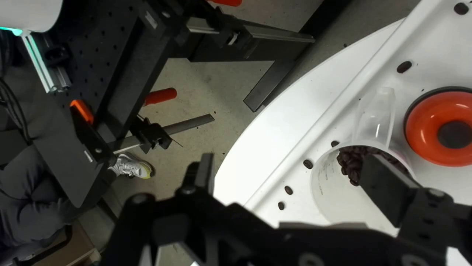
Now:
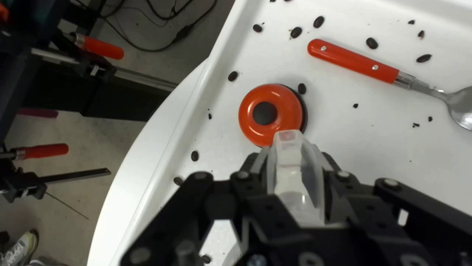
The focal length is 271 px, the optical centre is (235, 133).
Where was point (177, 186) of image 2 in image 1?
[305, 167]
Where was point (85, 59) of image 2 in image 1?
[226, 28]
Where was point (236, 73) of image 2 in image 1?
[409, 63]
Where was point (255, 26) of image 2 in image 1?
[458, 6]
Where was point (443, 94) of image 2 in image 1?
out of view
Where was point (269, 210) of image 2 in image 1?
on the gripper
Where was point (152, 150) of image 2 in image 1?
[281, 127]
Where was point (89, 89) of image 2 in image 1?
[199, 35]
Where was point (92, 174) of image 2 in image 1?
[200, 122]
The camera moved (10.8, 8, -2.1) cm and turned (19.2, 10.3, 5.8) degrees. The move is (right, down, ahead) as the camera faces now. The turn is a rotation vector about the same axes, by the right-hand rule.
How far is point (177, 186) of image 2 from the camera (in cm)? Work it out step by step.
Match in image 1: (305, 167)
Lens distortion: small
Without the rotation = (305, 167) rotated by (-19.2, -10.3, -5.8) degrees = (267, 259)
Disparity in x = 267 - 177 = 90 px
Pixels from centre = 267 - 235 = 32 px
Depth = (focal length * move right - pixels from centre * move ahead) / disparity = (271 * 10.8 - 32 * (-2.1)) / 90 = (2926.8 - (-67.2)) / 90 = 2994 / 90 = 33.3 cm
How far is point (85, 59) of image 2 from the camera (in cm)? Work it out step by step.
Match in image 1: (226, 28)
Lens distortion: small
Without the rotation = (226, 28) rotated by (-19.2, -10.3, -5.8) degrees = (173, 126)
Disparity in x = 173 - 85 = 88 px
Pixels from centre = 173 - 235 = -62 px
Depth = (focal length * move right - pixels from centre * move ahead) / disparity = (271 * 10.8 - (-62) * (-2.1)) / 88 = (2926.8 - 130.2) / 88 = 2796.6 / 88 = 31.8 cm
